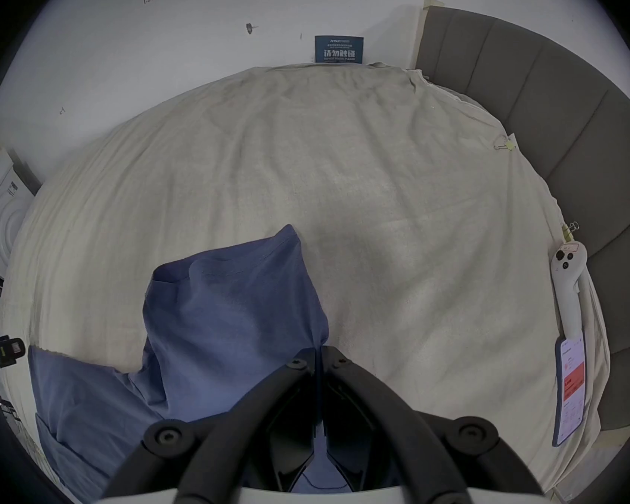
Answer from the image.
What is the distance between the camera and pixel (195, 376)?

13.8 centimeters

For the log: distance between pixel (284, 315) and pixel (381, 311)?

7.8 centimeters

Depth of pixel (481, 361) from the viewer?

13.6 centimeters

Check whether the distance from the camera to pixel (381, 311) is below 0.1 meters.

no

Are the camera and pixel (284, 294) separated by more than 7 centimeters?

yes

